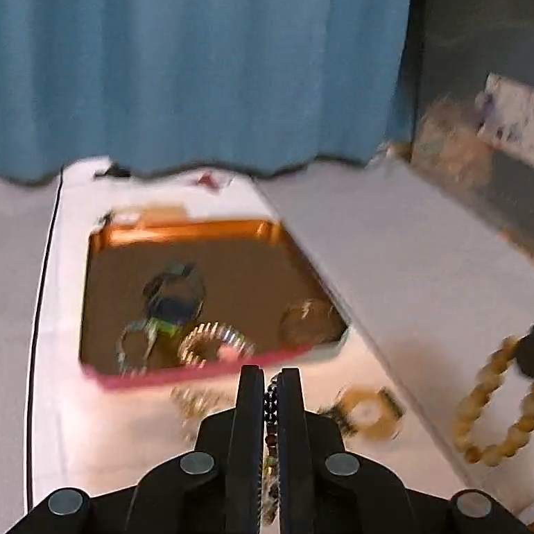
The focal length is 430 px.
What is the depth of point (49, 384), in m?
0.33
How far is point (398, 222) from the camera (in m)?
0.64
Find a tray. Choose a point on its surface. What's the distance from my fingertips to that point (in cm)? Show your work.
Where the fingertips would meet: at (270, 379), depth ≈ 13.1 cm
Tray: at (253, 269), depth ≈ 50.4 cm
Forward = object depth − fingertip depth = 50.4 − 13.1 = 37.3 cm
Right of the fingertips ≈ -2.1 cm
Down from the fingertips ≈ -3.4 cm
Total distance = √(forward² + right² + down²) = √(37.3² + (-2.1)² + (-3.4)²) = 37.5 cm
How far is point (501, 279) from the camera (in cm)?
52.8
